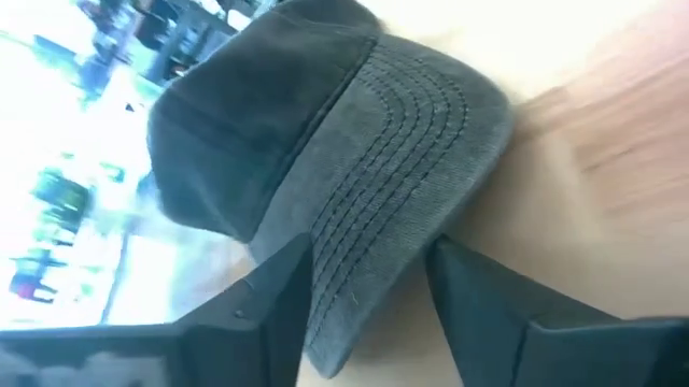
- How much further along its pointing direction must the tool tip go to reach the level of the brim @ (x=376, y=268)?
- 7 mm
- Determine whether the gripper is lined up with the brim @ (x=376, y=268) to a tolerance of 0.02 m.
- Yes
